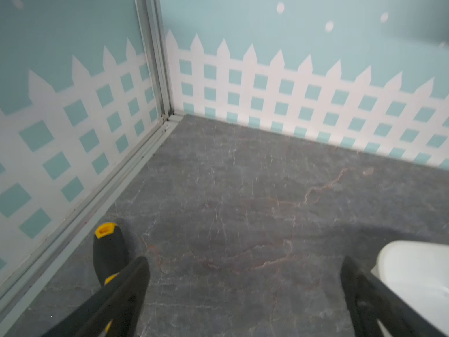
Q: The yellow-and-black screwdriver: still ahead of the fingertips after they advance 5.3 inches in the direction they face? Reply YES or NO.
A: NO
Q: right of the claw: the yellow-and-black screwdriver? Reply YES or NO.
A: NO
